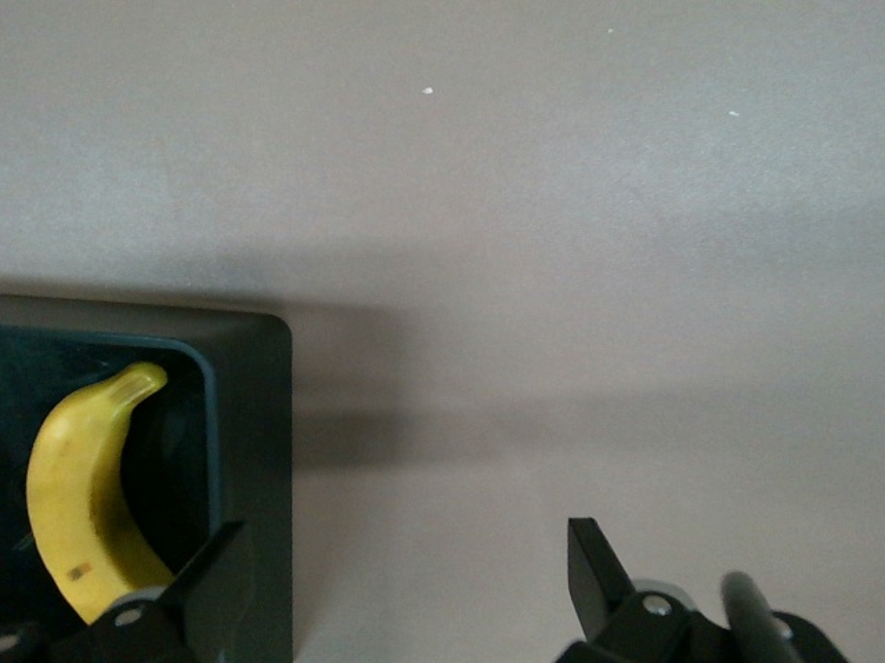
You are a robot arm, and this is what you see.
- If the end effector should aim straight at the banana, what in-plane move is needed? Roughly is fine. Say it as you would aloud.
- fifteen centimetres to the left / five centimetres down
